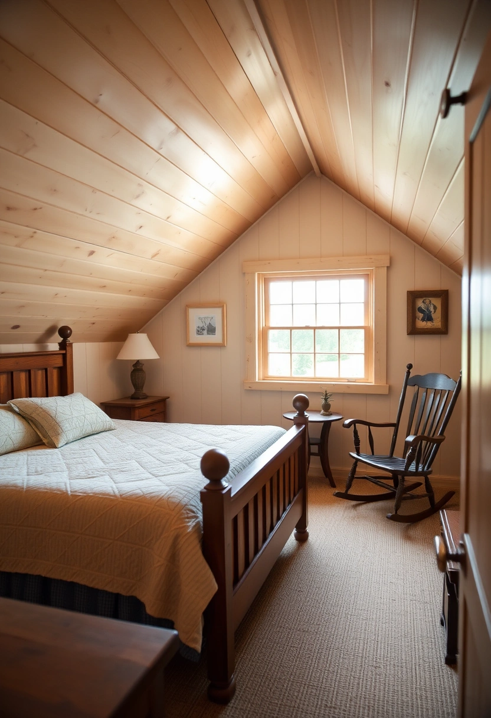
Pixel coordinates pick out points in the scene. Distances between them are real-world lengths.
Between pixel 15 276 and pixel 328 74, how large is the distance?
2.13 m

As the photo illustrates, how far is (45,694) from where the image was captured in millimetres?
762

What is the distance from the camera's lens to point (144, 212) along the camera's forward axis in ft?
10.3

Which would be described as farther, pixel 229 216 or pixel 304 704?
pixel 229 216

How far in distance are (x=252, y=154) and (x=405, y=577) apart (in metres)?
2.90

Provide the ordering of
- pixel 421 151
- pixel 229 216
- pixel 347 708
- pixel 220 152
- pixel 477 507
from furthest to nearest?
pixel 229 216
pixel 220 152
pixel 421 151
pixel 347 708
pixel 477 507

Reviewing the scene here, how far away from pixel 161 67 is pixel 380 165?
1378mm

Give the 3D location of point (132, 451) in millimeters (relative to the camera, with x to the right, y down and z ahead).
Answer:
(-641, 524, 2666)

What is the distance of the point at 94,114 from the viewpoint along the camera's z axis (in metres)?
2.17

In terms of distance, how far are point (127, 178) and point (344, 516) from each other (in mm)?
2745

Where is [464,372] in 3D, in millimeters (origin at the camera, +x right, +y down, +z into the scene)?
(519, 31, 1114)

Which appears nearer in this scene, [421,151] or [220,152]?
[421,151]

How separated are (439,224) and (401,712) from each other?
8.34 ft

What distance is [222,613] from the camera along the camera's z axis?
5.82 feet

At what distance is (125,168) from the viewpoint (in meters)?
2.63

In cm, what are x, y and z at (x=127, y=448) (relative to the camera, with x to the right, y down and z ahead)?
(-69, 52, 274)

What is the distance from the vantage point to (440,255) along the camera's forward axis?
3791mm

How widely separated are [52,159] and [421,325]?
3172 millimetres

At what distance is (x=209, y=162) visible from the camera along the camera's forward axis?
309 centimetres

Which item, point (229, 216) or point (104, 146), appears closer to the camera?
point (104, 146)

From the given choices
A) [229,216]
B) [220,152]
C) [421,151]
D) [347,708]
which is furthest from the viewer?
[229,216]

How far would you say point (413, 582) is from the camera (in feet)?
8.50

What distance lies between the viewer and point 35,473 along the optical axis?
7.32 ft
